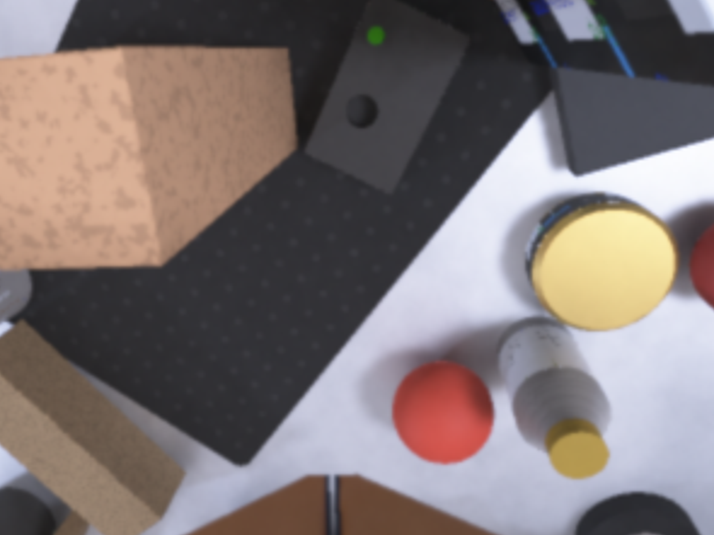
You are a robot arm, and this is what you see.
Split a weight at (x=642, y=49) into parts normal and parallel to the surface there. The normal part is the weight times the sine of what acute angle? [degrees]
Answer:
0
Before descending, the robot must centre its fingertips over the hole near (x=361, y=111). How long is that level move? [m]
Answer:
0.053
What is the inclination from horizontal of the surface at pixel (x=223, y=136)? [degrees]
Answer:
90
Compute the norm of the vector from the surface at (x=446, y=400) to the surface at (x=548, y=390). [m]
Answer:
0.067
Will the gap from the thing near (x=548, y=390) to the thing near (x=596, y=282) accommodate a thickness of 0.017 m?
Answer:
No.
